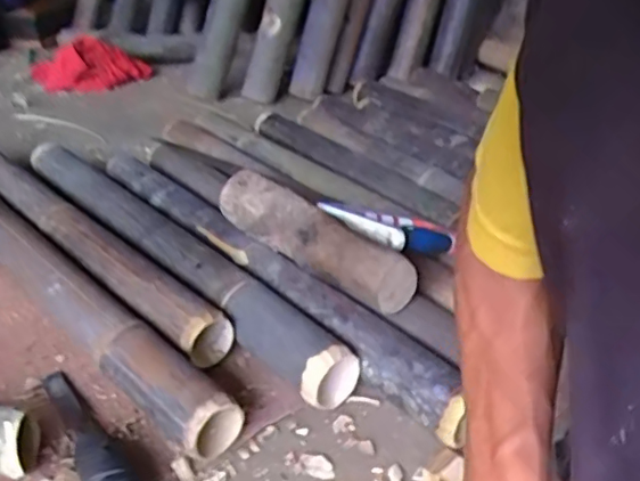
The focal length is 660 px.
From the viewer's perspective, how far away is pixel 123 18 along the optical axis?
142.8cm

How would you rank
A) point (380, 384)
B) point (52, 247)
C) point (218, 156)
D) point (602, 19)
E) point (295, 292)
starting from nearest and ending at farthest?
point (602, 19) → point (380, 384) → point (295, 292) → point (52, 247) → point (218, 156)

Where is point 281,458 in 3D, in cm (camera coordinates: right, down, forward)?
(-3.3, 18.6, 56.0)

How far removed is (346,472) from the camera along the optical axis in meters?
0.549

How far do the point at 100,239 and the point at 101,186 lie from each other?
0.583 feet

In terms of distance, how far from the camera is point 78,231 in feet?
2.546

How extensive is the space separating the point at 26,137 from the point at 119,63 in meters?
0.261

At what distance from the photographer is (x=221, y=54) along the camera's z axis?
1.211m

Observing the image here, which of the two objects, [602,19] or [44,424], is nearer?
[602,19]

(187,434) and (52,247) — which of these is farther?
(52,247)

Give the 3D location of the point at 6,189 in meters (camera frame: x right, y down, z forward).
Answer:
(-0.440, -0.071, 0.918)

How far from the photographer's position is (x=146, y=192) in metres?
0.888

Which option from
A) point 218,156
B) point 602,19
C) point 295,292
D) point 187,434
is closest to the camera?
point 602,19

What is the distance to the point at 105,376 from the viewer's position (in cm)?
60.8

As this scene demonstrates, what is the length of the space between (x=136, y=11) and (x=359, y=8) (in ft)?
1.714

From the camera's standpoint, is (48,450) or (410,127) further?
(410,127)

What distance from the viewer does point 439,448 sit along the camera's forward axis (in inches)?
22.47

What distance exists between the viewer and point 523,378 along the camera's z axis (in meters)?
0.340

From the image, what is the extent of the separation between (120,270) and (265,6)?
61.5 centimetres

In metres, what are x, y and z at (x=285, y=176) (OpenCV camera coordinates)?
(-0.050, -0.092, 0.941)

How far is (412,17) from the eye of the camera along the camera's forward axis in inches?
49.77

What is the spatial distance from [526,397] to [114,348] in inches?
15.46

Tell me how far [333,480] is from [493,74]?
1.044 metres
